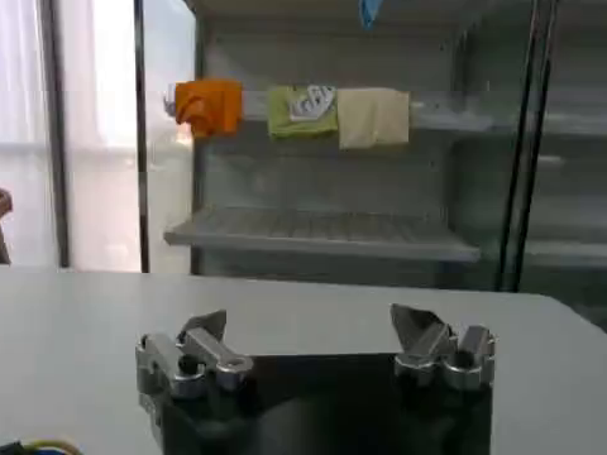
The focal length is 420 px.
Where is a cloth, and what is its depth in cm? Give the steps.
Position in the image: (374, 108)
Edge pixels: (338, 118), (409, 118)
Apparent size = 409 - 338 = 71 px
Physical size: about 19.0 cm
Distance from the camera = focal length * physical size / apparent size = 420 * 19.0 / 71 = 112.4 cm
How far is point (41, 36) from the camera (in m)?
1.740
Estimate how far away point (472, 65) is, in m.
1.341
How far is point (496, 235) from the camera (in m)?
1.111
